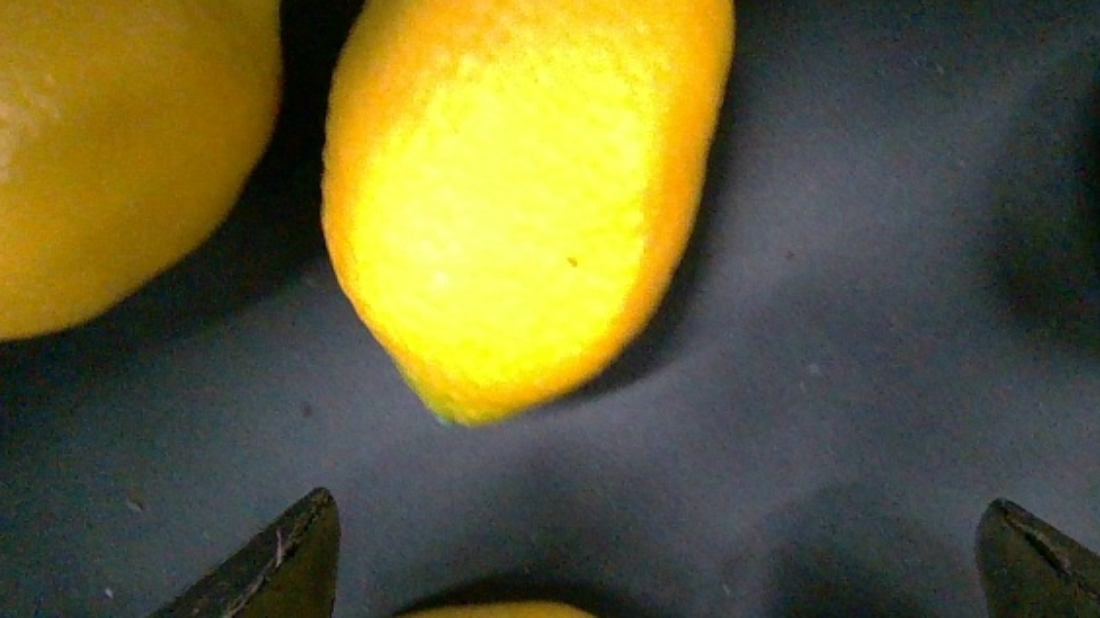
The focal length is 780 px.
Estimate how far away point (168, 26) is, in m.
0.107
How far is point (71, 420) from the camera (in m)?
0.157
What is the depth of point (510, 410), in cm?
11.4
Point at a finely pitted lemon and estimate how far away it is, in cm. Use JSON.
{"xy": [525, 145], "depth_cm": 9.5}
